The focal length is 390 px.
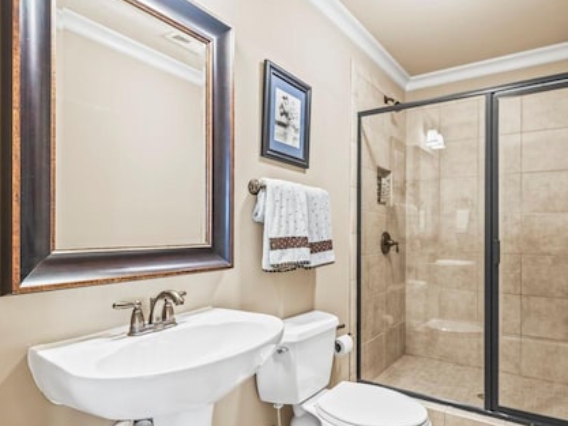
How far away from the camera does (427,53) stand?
8.90 feet

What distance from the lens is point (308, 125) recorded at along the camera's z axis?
1986mm

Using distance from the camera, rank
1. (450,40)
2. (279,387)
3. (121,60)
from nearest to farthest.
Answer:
(121,60) → (279,387) → (450,40)

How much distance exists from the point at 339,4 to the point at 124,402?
2.17 m

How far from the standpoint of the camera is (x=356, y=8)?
7.38 feet

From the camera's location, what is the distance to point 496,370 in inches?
76.9

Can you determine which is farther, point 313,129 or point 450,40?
point 450,40

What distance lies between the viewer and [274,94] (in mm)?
1798

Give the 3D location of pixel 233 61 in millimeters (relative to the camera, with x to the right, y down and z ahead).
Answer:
(-188, -594, 1622)

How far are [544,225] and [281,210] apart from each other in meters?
1.57

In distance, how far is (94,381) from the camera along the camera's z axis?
0.83 meters

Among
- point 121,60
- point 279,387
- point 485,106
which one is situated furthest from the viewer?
point 485,106

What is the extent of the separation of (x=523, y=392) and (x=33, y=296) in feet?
7.49

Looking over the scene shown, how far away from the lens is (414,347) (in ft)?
8.70

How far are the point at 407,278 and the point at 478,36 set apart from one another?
1.66 m

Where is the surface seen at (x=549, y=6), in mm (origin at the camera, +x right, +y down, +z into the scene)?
(1485, -1151, 2092)

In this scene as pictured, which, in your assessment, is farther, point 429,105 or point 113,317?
point 429,105

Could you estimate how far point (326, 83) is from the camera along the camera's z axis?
7.21 feet

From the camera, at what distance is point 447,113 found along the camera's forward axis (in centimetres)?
235

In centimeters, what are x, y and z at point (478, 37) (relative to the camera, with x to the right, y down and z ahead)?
(126, -113, 246)

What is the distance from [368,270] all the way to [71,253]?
69.7 inches

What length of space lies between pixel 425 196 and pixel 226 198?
1.61 metres

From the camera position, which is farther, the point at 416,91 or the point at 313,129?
the point at 416,91
